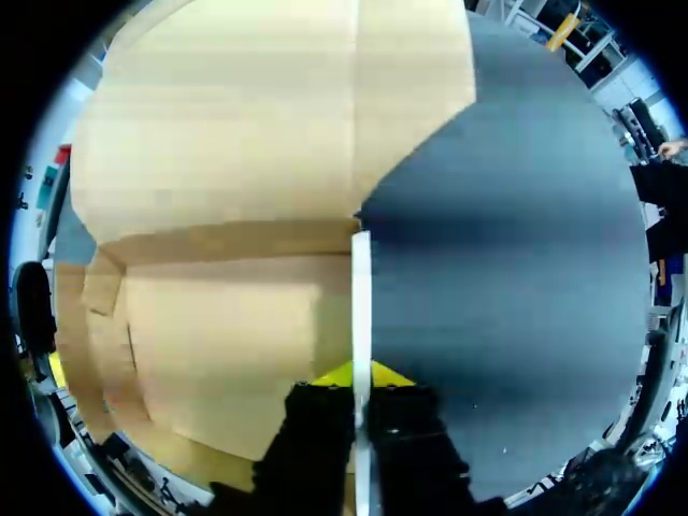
- Is the spot at (432, 326) or the spot at (420, 393) the nearer one? Tell me briefly.
- That would be the spot at (420, 393).
- how far is the spot at (181, 233) from the spot at (479, 137) in real life
(Unit: mm) Tell me briefly.
- Approximately 211 millimeters.
- What is the distance between the camera and the spot at (479, 137)? (Unit: mm) Tell me briefly.
- 116 millimeters from the camera.
